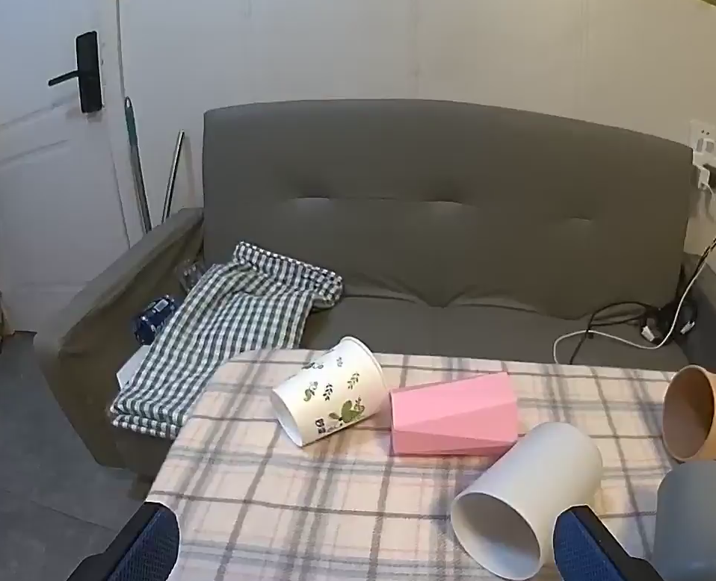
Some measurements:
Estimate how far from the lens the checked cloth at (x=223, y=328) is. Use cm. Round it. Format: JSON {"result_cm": 83}
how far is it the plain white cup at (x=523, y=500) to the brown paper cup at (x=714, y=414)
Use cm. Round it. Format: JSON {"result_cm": 21}
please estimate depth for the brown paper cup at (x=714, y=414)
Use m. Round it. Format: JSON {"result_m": 0.28}
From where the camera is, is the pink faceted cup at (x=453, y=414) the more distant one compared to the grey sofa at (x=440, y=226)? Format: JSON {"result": false}
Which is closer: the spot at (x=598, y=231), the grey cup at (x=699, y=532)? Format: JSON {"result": "grey cup at (x=699, y=532)"}
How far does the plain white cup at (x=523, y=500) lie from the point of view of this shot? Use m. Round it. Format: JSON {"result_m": 0.23}
